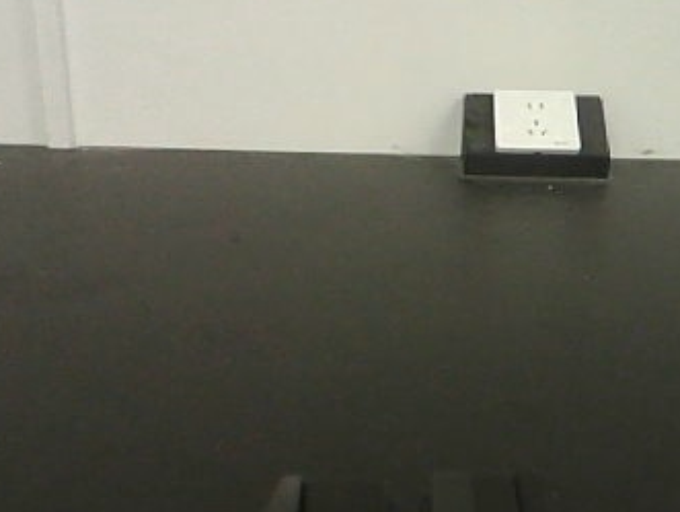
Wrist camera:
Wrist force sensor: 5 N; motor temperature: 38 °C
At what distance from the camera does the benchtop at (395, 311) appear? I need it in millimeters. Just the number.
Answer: 686
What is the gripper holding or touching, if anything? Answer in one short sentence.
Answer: The gripper doesn't appear to be holding anything.
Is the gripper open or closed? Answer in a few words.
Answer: It looks open.
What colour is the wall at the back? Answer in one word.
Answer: White
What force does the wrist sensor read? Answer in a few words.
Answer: 5 N
